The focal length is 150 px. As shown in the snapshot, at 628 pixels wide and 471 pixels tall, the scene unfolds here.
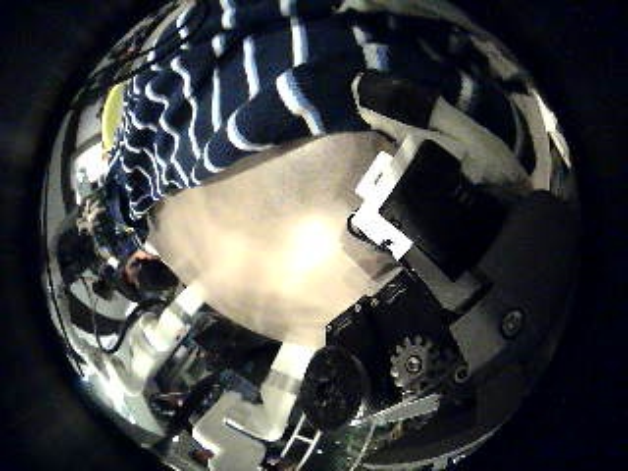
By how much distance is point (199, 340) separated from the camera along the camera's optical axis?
40.5 cm

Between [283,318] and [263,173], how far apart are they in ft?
0.652

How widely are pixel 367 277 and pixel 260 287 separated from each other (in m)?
0.126

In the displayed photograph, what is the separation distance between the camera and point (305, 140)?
7.0cm

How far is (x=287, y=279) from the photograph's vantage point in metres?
0.139

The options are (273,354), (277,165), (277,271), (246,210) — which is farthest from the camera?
(273,354)

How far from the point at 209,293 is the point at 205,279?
0.237ft

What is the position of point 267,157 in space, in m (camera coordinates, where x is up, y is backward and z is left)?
(0.045, -0.082, 0.025)

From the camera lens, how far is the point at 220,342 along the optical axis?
17.04 inches

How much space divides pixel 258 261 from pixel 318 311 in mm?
85

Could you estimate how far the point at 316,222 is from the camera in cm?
9.5

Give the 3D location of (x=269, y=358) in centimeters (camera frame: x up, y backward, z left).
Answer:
(-45.5, -42.0, 14.1)

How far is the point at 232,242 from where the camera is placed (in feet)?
0.460

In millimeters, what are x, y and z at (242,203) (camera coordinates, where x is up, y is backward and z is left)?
(22, -108, 52)

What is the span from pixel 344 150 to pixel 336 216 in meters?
0.038

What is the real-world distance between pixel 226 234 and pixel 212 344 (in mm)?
583

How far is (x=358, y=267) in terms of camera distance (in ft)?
0.335

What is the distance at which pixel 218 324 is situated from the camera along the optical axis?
0.519 meters

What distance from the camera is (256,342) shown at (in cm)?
45.1

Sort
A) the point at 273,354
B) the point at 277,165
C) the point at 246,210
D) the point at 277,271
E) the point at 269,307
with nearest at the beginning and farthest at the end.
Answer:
the point at 277,165
the point at 246,210
the point at 277,271
the point at 269,307
the point at 273,354

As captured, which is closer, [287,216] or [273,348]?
[287,216]

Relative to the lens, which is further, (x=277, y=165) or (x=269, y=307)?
(x=269, y=307)

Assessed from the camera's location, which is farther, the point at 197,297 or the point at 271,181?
the point at 197,297
